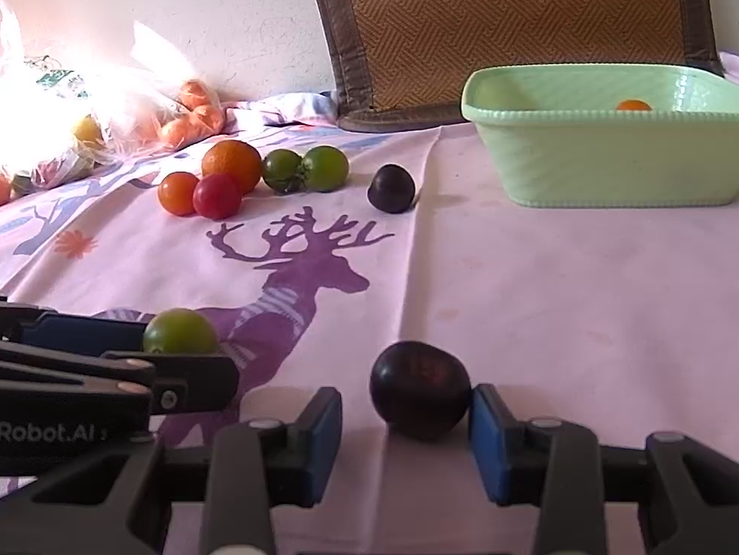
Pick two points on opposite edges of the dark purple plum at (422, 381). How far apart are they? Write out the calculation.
True size ≈ 2.4 cm
Opposite edges: (399, 433), (438, 348)
Size in the image = √((438 - 399)² + (433 - 348)²) = 94 px
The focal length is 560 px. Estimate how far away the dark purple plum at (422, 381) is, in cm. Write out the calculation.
Depth = focal length · true size / size in the image = 560 · 2.4 / 94 = 14.3 cm
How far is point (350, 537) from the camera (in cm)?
13.0
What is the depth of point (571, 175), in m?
0.263
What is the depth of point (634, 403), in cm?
15.7
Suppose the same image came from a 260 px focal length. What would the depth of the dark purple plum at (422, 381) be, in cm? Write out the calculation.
Depth = focal length · true size / size in the image = 260 · 2.4 / 94 = 6.6 cm
